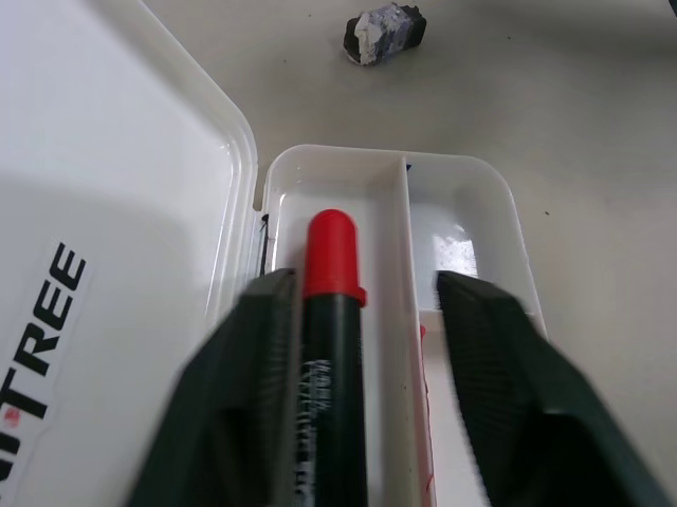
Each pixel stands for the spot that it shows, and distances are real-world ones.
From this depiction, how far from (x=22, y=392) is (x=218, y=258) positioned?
69 mm

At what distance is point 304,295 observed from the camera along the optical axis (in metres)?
0.127

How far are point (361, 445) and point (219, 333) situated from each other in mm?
61

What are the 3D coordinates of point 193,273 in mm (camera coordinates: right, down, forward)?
(-45, 5, 129)

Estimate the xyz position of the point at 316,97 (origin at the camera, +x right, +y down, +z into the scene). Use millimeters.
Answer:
(-10, -70, 185)

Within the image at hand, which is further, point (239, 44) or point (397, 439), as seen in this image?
point (239, 44)

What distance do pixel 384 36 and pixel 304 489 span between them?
0.190 meters

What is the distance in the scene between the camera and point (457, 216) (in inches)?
6.06

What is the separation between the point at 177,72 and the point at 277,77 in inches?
2.71

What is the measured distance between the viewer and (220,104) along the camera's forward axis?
15.2 centimetres

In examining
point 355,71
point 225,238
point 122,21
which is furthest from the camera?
point 355,71

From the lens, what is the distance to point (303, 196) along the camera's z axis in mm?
156

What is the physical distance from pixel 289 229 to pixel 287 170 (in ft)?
0.082

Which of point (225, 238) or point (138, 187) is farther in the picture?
point (225, 238)

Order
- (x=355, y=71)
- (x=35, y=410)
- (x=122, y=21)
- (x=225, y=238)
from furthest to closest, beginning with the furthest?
(x=355, y=71) > (x=225, y=238) > (x=122, y=21) > (x=35, y=410)

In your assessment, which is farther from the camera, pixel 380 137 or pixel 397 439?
pixel 380 137

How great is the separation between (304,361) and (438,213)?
7.3 centimetres

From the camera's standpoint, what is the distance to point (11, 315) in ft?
0.258

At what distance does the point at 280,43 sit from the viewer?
20.4 centimetres

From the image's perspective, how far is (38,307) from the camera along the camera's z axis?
0.084m

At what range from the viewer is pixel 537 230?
152mm

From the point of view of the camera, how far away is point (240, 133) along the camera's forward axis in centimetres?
16.4

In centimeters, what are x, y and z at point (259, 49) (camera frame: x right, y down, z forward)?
(-3.8, -10.1, 20.2)
